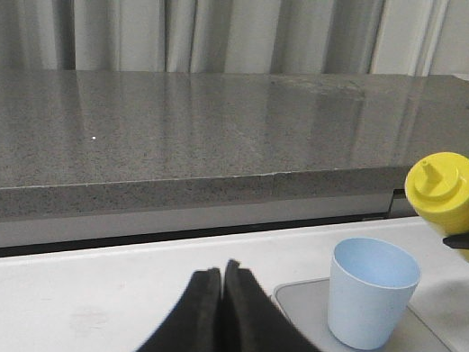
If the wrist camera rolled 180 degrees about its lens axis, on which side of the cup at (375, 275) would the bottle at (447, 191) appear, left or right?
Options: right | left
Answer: left
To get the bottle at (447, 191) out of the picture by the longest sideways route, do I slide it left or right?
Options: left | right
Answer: left
